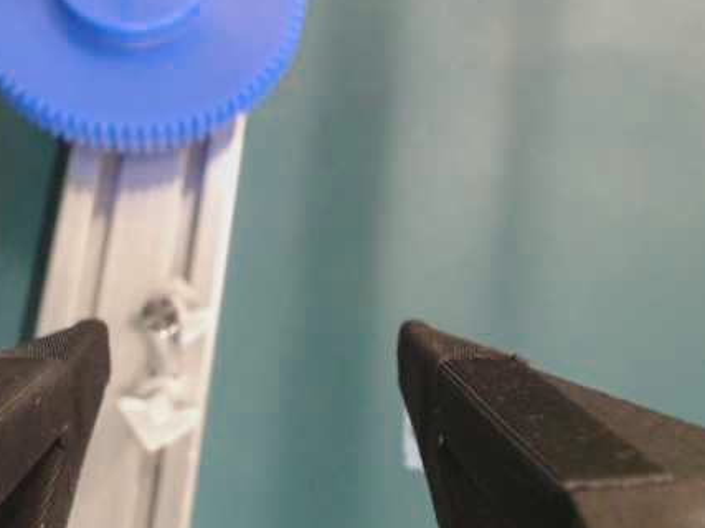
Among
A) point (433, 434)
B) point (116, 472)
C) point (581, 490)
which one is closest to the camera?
point (581, 490)

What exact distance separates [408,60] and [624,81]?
9.1 centimetres

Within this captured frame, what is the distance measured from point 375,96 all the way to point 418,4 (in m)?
0.05

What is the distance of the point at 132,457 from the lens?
13.55 inches

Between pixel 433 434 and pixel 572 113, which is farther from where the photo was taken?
pixel 572 113

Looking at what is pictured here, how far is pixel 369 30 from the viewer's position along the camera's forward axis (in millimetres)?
436

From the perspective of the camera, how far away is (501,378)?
0.429 ft

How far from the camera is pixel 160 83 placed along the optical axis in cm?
34.4

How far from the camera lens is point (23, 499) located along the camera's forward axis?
0.13m

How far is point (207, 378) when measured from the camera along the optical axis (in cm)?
35.4

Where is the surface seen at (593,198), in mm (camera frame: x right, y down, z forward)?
(96, -26, 426)

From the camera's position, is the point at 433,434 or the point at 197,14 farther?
the point at 197,14

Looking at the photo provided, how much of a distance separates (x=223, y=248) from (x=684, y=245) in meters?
0.18

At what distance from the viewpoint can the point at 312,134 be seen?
418mm

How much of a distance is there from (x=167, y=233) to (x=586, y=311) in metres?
0.16

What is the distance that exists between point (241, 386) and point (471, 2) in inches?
7.47

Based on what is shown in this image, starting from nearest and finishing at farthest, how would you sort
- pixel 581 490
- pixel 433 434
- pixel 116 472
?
pixel 581 490, pixel 433 434, pixel 116 472

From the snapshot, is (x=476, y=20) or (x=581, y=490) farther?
(x=476, y=20)

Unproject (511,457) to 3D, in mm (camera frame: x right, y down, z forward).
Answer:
(17, 21, 114)

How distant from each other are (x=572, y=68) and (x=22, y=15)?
223 mm

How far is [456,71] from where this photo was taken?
43.5 centimetres

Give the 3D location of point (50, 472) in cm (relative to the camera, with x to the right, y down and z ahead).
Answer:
(-4.0, 2.8, 13.6)

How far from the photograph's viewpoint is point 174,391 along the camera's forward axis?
34.8 cm
